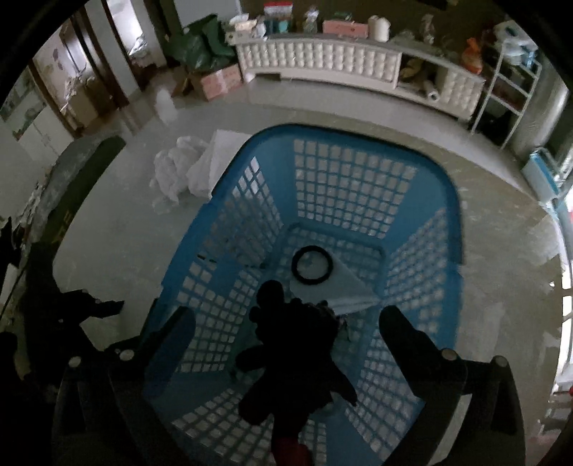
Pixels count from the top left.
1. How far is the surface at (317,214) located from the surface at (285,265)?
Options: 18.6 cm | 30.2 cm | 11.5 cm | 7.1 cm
7.1 cm
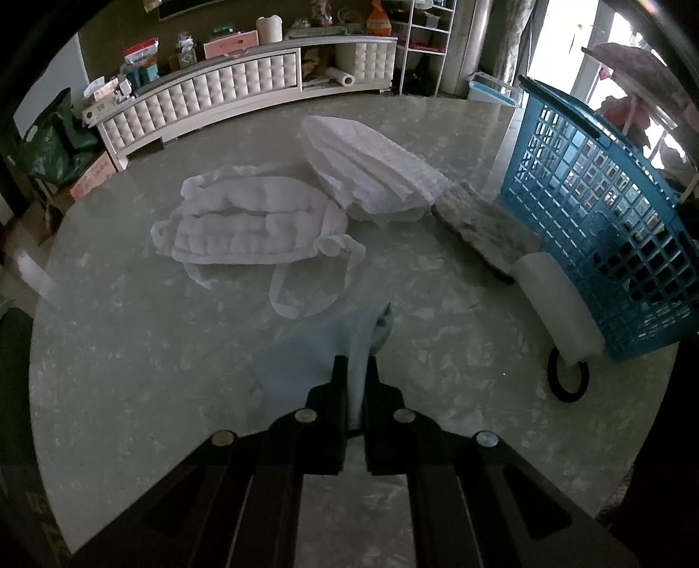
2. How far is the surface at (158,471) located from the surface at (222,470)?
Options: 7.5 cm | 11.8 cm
11.8 cm
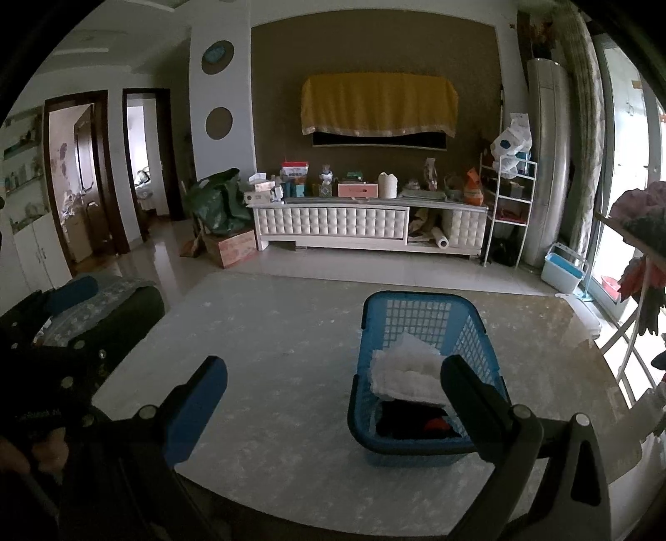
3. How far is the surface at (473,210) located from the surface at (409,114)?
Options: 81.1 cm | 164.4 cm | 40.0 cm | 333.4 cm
81.1 cm
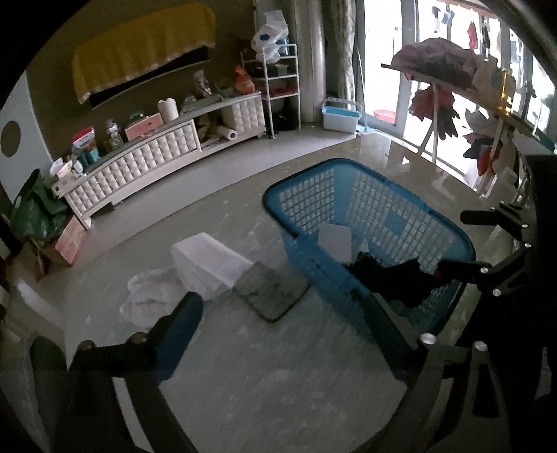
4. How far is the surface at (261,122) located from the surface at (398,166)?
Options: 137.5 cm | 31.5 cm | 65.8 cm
137.5 cm
